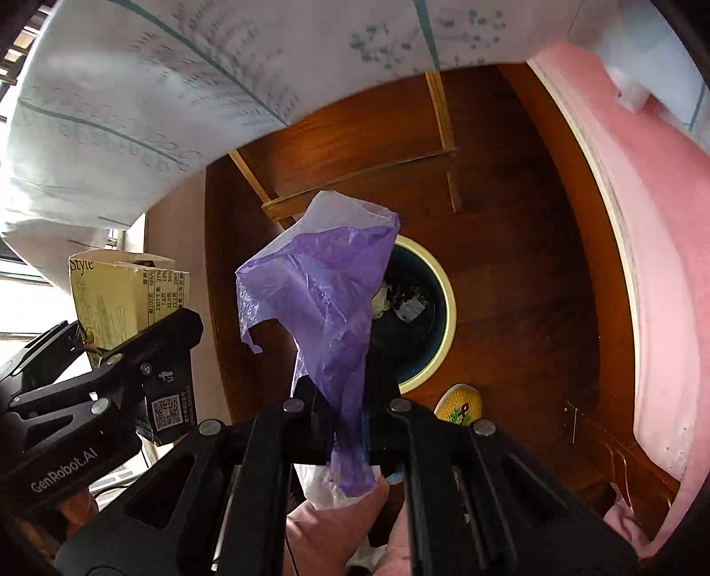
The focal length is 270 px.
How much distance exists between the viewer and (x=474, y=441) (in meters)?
0.061

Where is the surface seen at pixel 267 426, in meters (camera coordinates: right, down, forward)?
(-0.024, 0.044, 0.069)

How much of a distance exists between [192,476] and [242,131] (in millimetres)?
162

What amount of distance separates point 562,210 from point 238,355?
0.959 meters

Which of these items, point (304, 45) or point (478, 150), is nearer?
point (304, 45)

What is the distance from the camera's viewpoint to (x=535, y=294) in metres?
0.512

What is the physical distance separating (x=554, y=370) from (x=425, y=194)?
1.749 ft

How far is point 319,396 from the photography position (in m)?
0.090

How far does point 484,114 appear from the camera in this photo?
57.5cm

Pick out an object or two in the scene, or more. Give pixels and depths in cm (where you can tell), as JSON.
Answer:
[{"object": "box", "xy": [120, 297]}, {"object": "yellow-green shoe", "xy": [459, 405], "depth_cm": 50.8}, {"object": "bin", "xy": [448, 310], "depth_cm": 35.5}, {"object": "thin purple plastic bag", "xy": [324, 301], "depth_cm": 9.2}]

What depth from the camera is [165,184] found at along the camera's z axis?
16.1 cm

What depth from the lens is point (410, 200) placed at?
2.067 feet

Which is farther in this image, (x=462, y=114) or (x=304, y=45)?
(x=462, y=114)

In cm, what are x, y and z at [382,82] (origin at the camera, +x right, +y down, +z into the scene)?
(1.8, -10.1, 11.4)

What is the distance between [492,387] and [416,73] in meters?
0.627

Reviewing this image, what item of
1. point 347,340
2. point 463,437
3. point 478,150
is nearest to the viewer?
point 463,437

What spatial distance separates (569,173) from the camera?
0.346 metres

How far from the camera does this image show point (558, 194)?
0.496 m
